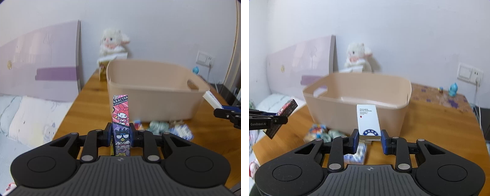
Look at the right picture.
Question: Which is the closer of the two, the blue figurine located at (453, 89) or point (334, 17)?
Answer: The blue figurine located at (453, 89)

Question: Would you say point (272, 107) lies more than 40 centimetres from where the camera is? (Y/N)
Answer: Y

